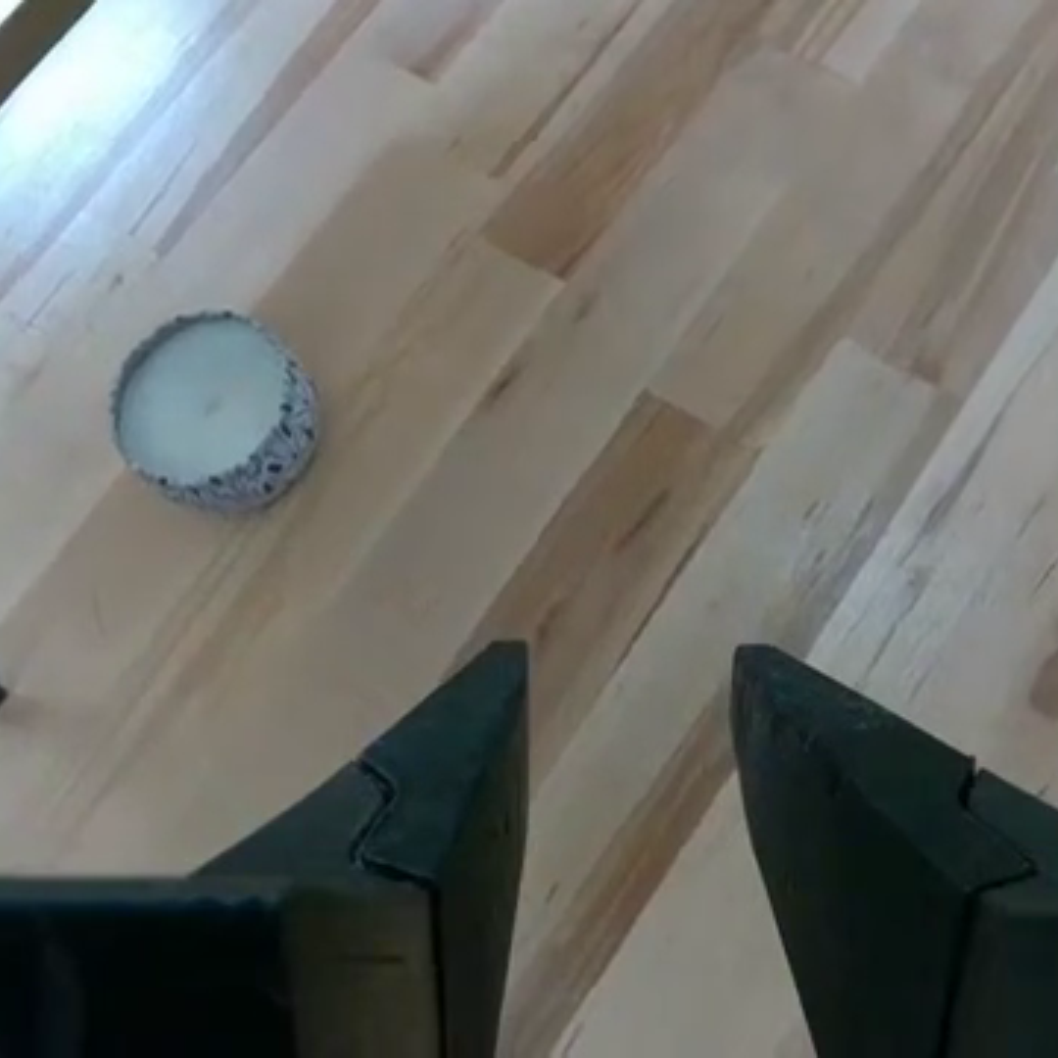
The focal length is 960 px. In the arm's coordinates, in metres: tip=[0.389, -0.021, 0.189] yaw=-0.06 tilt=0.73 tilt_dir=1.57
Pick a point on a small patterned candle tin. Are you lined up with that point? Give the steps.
Small patterned candle tin: at (216, 392)
Going straight down, the gripper lands at: (614, 828)
Offset right in the picture ≈ -0.121 m
Offset up in the picture ≈ 0.128 m
Picture right, in the arm's axes = (cos(yaw), sin(yaw)) = (cos(-0.06), sin(-0.06)) = (0.998, -0.060)
Picture up, in the arm's axes = (-sin(yaw), cos(yaw)) = (0.060, 0.998)
Move = offset right × picture right + offset up × picture up = -0.121 × (0.998, -0.060) + 0.128 × (0.060, 0.998) = (-0.113, 0.135) m
Target = tip + move = (0.389, -0.021) + (-0.113, 0.135) = (0.276, 0.114) m
Distance to move = √((-0.113)² + 0.135²) = 0.176 m
Lined up (within 0.02 m)? 0.176 ≥ 0.02, so no
